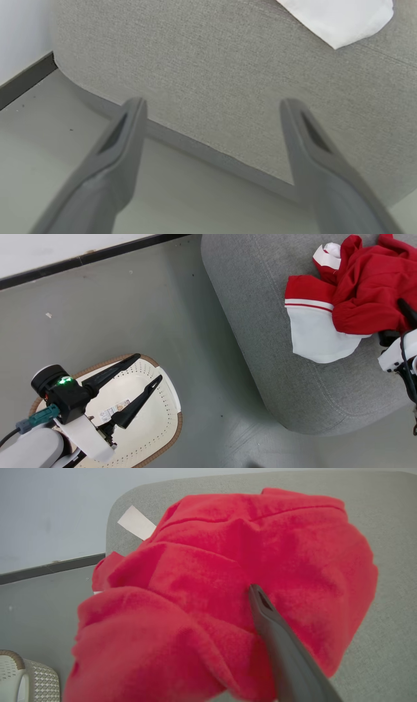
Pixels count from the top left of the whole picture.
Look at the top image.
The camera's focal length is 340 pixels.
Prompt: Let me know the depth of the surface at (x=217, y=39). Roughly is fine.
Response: 36 cm

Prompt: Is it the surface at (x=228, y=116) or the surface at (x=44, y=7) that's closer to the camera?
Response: The surface at (x=228, y=116)

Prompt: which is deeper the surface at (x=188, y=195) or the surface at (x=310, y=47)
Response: The surface at (x=188, y=195)

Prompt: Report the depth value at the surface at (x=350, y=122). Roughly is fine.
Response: 37 cm

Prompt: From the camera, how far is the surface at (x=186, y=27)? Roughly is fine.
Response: 37 cm

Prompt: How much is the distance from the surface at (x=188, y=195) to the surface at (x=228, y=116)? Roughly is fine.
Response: 18 cm

